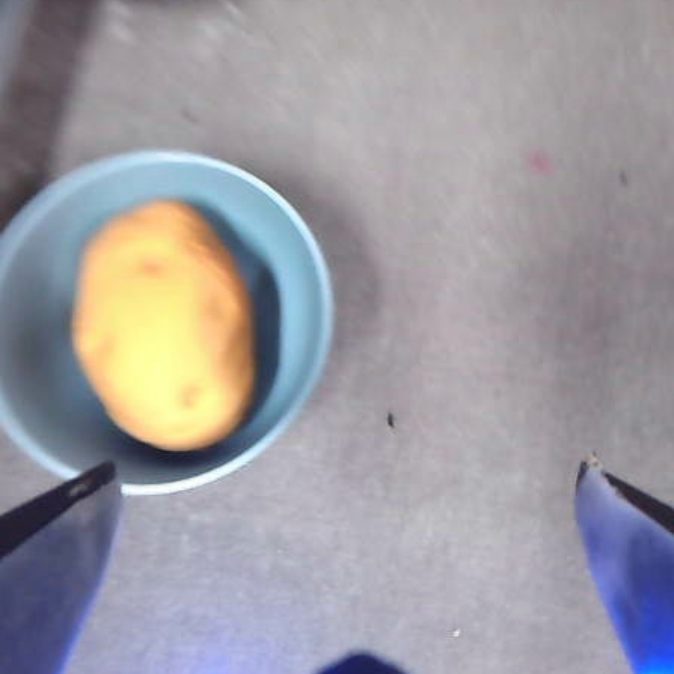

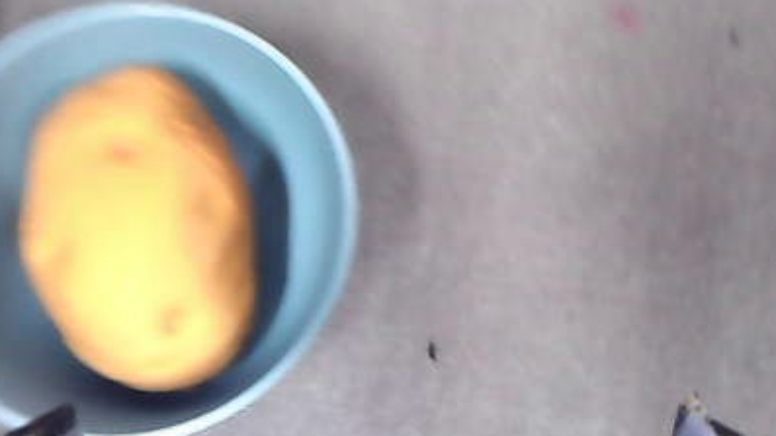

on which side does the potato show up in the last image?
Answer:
left
